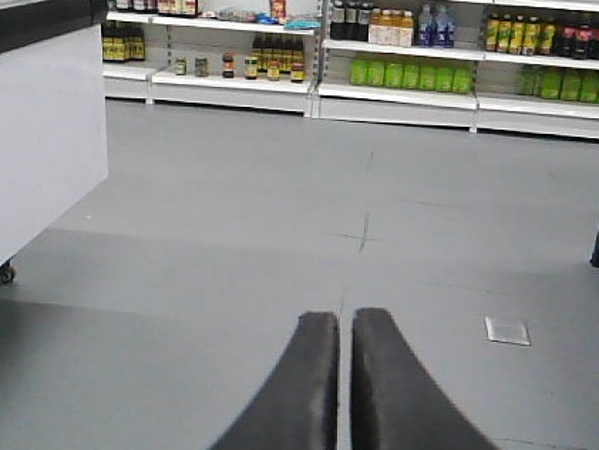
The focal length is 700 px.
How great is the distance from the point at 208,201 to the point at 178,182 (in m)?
0.243

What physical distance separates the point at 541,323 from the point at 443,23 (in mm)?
2240

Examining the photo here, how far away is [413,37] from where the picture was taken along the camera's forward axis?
386.7cm

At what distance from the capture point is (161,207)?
265.8 centimetres

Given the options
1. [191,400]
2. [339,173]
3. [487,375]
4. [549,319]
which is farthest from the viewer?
[339,173]

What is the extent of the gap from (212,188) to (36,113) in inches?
52.06

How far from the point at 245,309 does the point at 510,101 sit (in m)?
2.486

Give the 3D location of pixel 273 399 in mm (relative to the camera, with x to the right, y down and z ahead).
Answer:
(-3, 22, 90)

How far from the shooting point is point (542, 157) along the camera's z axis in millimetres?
3480

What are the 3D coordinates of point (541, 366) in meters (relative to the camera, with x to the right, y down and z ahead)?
(0.622, 0.364, 1.813)

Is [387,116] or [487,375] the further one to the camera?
[387,116]

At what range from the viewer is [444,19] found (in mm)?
3763

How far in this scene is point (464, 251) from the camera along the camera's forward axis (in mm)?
2418

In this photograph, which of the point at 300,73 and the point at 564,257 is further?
the point at 300,73

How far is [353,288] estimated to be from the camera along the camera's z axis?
214.1 centimetres

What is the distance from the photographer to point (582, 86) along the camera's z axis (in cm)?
387.1

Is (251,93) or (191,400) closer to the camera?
(191,400)

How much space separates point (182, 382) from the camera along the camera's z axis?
5.564 feet

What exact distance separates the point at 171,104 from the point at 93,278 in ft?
6.807

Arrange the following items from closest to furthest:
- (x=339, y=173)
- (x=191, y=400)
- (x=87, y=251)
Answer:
(x=191, y=400), (x=87, y=251), (x=339, y=173)

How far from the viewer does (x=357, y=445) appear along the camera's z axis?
0.101m

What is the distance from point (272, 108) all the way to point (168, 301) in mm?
2112

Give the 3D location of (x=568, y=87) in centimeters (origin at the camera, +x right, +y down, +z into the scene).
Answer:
(151.6, -77.5, 388.4)
